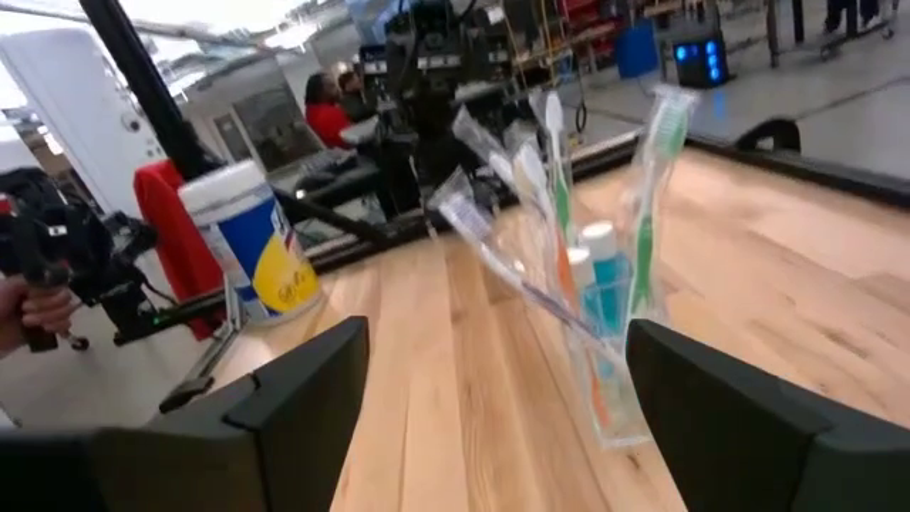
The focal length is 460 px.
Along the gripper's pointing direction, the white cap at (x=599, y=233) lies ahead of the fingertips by 21.9cm.
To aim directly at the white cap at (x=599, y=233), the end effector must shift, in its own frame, down.
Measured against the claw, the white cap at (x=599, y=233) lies right.
